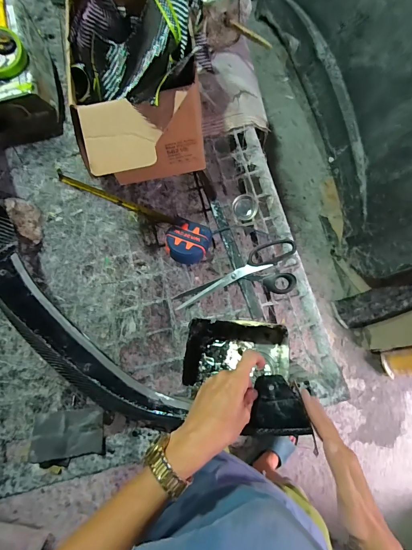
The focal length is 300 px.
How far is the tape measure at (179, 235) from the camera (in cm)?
58.7
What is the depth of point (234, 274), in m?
0.54
